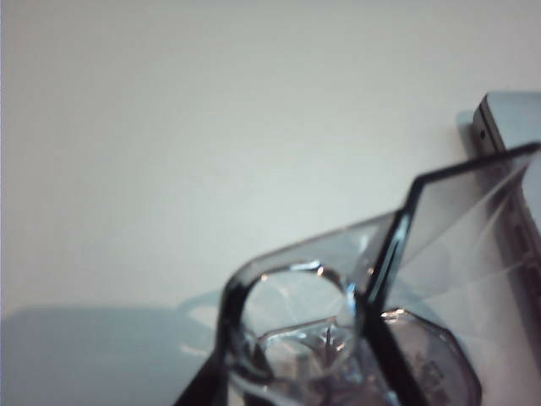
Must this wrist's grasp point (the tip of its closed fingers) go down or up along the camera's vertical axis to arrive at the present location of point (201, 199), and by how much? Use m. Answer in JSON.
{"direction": "up", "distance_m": 0.040}

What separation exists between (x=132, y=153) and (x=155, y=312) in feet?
0.286

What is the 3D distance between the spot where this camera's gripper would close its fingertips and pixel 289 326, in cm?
6.0

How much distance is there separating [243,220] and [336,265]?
0.163 ft

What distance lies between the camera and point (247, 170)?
202 mm

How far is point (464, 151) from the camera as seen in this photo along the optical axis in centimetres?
21.6

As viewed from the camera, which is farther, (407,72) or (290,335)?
(407,72)

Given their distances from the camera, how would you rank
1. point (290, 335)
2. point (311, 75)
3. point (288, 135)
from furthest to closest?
point (311, 75) → point (288, 135) → point (290, 335)

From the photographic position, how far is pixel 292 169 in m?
0.204

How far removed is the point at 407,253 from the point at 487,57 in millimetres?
168

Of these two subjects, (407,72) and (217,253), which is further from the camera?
(407,72)

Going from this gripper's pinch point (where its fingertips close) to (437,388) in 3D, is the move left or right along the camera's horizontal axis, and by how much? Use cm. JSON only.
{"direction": "right", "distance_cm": 7.3}

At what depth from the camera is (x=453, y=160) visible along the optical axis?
0.213 meters

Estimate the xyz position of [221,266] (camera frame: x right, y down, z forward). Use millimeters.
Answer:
(-26, 28, 175)

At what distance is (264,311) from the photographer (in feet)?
0.514

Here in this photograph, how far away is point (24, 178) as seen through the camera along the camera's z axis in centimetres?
19.3

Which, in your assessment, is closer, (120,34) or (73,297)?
(73,297)

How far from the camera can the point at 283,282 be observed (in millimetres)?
166

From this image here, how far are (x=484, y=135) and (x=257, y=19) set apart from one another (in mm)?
166

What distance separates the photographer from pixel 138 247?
0.582 ft

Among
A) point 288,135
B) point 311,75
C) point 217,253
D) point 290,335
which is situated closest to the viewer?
point 290,335

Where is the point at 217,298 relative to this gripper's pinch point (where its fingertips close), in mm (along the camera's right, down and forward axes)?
(-17, 3, 72)

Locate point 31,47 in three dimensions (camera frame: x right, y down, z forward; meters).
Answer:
(-0.154, -0.098, 0.241)

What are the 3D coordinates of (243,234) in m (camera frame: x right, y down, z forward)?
(-0.017, 0.015, 0.183)

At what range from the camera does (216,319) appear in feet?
0.532

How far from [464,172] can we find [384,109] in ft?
0.193

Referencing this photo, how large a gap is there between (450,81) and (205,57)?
0.512 ft
